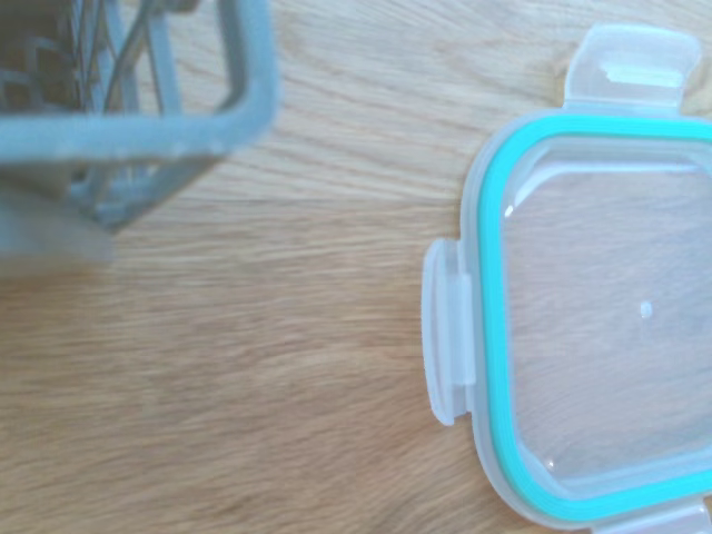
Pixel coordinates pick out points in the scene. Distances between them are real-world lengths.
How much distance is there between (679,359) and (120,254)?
18.4 centimetres

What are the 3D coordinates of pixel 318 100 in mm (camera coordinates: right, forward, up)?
(-13, 183, 47)

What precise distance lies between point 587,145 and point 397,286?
0.275 feet

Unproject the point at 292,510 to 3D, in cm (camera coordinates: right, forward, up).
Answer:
(-1.9, 17.4, -6.2)

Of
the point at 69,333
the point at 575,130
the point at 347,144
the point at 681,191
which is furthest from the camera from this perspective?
the point at 681,191

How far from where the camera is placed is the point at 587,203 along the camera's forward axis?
0.22 meters

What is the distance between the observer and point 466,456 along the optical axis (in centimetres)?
19.6

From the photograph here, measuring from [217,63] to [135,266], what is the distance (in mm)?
56

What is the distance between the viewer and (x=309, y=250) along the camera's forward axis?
179 millimetres

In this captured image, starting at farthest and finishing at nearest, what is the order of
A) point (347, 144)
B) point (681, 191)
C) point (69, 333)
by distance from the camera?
1. point (681, 191)
2. point (347, 144)
3. point (69, 333)

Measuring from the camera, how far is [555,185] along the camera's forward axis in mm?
214

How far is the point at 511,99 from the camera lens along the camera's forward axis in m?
0.21

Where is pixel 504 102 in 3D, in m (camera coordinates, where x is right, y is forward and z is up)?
(0.043, 0.208, 0.052)

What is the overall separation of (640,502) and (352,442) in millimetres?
100

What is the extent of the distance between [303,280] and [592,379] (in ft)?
0.34

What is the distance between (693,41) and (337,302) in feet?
0.55

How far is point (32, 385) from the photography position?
15.1 cm

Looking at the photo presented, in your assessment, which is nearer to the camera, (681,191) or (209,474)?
(209,474)

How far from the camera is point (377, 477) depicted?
184mm

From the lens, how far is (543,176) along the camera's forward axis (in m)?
0.21

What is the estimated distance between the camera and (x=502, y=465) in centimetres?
19.4

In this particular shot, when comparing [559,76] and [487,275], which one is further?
[559,76]
